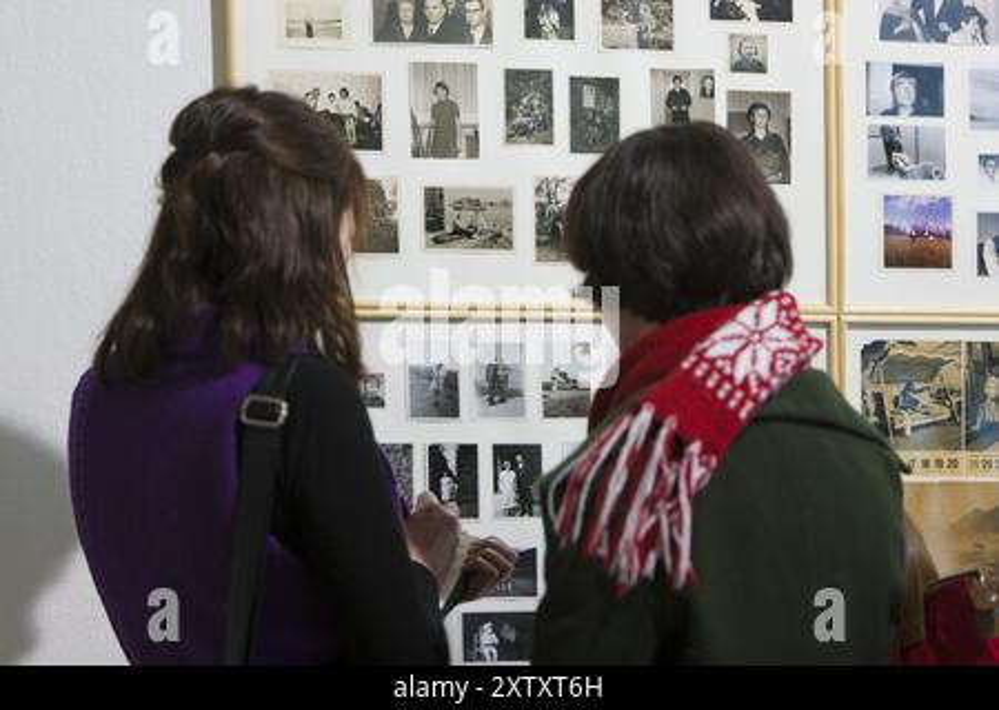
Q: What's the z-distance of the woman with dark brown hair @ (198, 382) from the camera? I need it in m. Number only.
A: 2.56
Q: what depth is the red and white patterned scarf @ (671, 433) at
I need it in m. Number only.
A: 2.51
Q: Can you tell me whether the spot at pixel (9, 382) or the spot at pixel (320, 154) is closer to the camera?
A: spot at pixel (320, 154)
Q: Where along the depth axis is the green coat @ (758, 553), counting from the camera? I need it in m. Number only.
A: 2.53
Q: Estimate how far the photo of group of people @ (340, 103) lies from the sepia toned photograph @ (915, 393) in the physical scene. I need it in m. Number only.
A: 1.09
